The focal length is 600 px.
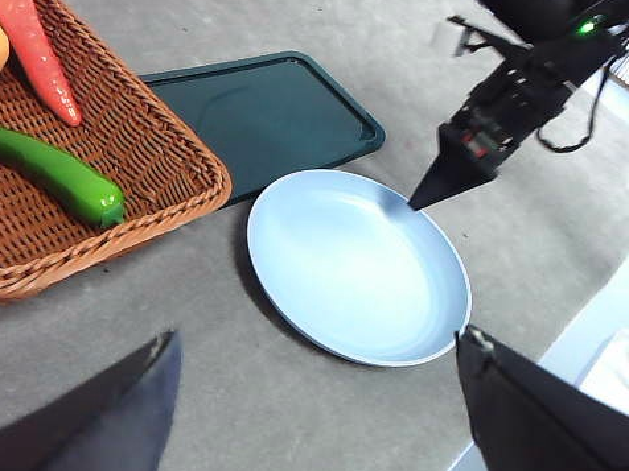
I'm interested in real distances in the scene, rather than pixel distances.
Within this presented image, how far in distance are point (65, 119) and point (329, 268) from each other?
0.789ft

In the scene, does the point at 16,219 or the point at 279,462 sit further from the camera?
the point at 16,219

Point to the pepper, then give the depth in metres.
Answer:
(23, 158), 0.409 metres

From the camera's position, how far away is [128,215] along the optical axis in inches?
17.50

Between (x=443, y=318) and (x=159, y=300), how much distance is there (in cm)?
23.0

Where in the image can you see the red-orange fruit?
[28,29]

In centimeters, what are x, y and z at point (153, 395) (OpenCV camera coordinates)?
(-3.0, 3.0, 11.2)

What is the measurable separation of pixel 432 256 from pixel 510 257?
108 mm

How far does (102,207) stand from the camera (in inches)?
15.51

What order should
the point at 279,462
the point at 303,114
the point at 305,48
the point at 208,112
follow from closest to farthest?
the point at 279,462, the point at 208,112, the point at 303,114, the point at 305,48

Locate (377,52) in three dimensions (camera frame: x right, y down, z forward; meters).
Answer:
(0.083, -0.243, 0.787)

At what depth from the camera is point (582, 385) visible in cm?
52.0

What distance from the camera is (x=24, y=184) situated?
42.9 centimetres

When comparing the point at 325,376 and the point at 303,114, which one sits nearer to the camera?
the point at 325,376

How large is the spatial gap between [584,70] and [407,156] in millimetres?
250

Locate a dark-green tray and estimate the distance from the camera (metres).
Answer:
[266, 106], 0.611 metres

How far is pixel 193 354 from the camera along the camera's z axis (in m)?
0.403

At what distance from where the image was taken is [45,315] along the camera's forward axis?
0.381 meters

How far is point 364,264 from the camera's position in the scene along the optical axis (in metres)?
0.518

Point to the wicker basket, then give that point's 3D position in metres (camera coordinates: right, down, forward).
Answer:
(160, 214), at (-0.098, -0.014, 0.384)

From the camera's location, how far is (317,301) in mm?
471
